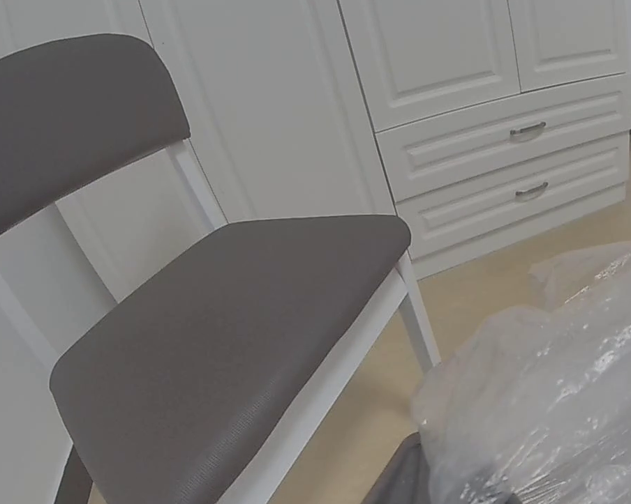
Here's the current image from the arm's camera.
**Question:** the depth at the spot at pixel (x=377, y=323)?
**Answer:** 38.8 centimeters

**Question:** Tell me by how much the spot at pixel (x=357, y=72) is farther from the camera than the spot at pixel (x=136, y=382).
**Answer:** 43.1 centimeters

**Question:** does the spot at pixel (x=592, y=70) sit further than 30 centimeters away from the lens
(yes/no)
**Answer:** yes

